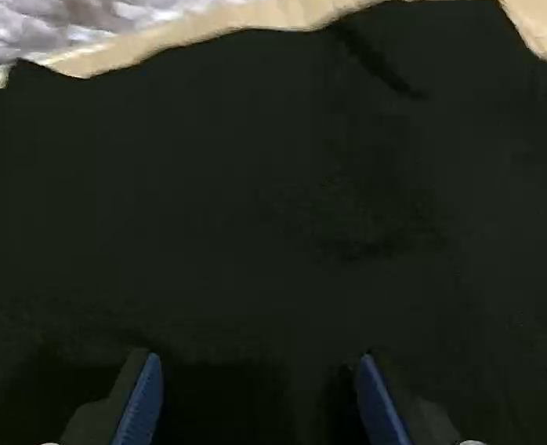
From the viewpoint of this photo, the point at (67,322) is 17 centimeters away.
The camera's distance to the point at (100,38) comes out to 34 centimeters.
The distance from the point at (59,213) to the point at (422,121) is 17 centimeters.
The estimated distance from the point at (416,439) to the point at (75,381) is 12 centimeters.
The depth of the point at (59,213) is 21 centimeters.
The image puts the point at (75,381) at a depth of 15 centimeters.
